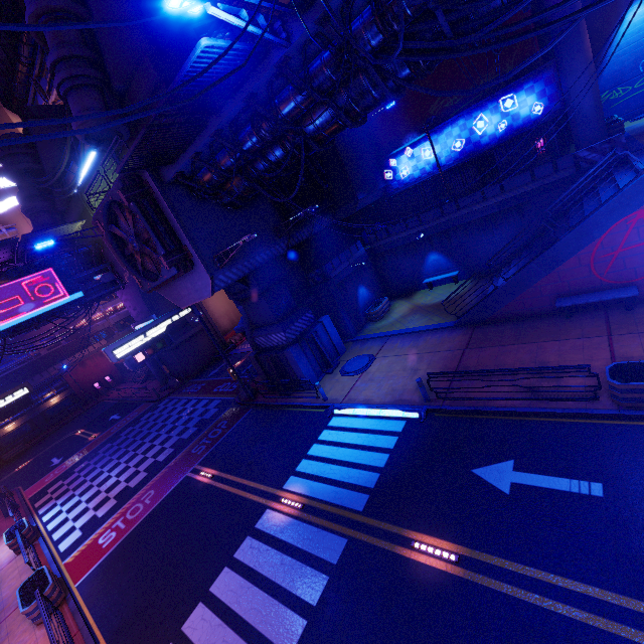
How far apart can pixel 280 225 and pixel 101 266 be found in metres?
21.2

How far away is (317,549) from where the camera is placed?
31.0 feet

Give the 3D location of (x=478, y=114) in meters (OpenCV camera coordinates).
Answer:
(10.82, -14.37, 22.27)

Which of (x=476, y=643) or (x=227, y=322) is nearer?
(x=476, y=643)

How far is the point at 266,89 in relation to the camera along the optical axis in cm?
986

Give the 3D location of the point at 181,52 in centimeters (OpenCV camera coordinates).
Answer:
(-824, -1579, 1889)

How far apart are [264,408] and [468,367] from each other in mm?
11669

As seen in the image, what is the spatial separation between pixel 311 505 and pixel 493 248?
1796 centimetres

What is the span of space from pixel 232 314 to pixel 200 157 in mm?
27624

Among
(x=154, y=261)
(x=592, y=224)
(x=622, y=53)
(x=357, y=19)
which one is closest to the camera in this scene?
(x=357, y=19)

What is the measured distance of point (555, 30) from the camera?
19.0 metres

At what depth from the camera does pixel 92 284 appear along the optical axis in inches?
1134

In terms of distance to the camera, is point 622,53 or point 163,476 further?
point 622,53

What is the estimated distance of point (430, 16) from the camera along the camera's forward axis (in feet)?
26.0

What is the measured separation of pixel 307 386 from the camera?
18.1m

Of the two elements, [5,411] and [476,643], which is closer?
[476,643]

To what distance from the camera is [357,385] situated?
53.3 ft

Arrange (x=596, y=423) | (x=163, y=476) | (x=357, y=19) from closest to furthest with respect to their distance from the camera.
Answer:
(x=357, y=19), (x=596, y=423), (x=163, y=476)

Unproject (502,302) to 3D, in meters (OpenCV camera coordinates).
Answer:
(8.45, -0.92, 15.07)

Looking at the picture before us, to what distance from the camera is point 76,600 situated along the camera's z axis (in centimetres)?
1211

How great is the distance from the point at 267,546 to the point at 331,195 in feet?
70.7

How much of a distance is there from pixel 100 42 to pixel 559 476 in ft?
88.6

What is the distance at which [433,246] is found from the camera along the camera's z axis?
22.0 m
